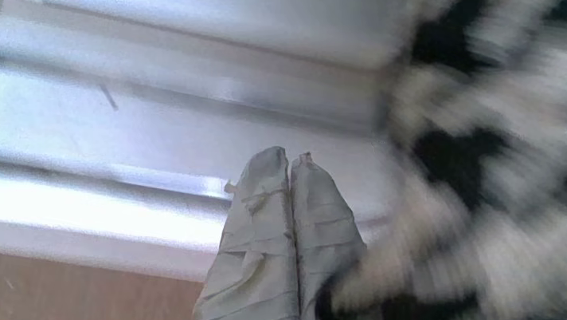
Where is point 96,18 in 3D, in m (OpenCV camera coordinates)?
(-0.096, -0.072, 0.264)

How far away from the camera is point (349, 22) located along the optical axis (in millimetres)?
299

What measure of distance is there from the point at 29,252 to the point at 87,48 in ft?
0.364

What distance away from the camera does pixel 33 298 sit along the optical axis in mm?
263

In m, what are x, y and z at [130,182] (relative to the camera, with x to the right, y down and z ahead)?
(-0.081, 0.012, 0.268)

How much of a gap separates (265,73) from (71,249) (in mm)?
142

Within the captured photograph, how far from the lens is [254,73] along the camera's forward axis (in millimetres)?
288

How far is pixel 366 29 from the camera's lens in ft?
0.988

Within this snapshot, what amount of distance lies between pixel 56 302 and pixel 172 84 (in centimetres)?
13.3

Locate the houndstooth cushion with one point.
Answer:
(561, 105)

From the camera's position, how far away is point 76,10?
0.856 ft

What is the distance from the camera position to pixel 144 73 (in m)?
0.271

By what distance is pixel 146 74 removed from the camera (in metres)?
0.272

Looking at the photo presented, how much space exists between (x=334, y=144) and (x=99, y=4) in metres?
0.144

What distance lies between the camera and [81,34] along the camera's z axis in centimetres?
26.1
